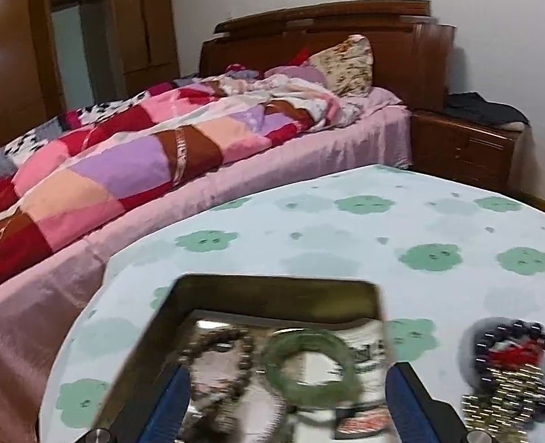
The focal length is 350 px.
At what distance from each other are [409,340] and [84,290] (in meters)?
0.70

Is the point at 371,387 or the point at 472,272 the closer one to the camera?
the point at 371,387

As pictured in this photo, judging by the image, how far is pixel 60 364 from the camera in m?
0.23

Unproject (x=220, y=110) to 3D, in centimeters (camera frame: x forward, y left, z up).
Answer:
(125.1, 19.2, 41.6)

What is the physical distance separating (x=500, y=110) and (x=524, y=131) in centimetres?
15.9

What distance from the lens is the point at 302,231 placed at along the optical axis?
0.37m

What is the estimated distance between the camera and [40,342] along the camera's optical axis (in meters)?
0.63

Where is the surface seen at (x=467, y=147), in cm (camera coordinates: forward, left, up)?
(139.1, -86.4, 36.4)

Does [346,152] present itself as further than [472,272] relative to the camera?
Yes

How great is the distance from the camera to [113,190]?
0.80 meters

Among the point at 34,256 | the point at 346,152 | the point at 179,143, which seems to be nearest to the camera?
the point at 34,256

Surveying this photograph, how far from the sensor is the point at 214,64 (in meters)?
2.62

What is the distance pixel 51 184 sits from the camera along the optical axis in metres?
0.76

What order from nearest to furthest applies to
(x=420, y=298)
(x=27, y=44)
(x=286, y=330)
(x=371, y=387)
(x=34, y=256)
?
(x=371, y=387), (x=286, y=330), (x=420, y=298), (x=34, y=256), (x=27, y=44)

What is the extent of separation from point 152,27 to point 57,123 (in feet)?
6.18

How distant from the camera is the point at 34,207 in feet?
2.32

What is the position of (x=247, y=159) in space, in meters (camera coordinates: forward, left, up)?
(1.081, 0.076, 0.194)

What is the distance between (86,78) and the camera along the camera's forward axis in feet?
10.86

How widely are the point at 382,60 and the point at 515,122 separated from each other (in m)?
0.74

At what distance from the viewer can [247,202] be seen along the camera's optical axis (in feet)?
1.46

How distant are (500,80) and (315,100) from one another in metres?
1.03

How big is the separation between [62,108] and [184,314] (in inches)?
116.71

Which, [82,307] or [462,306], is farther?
[82,307]
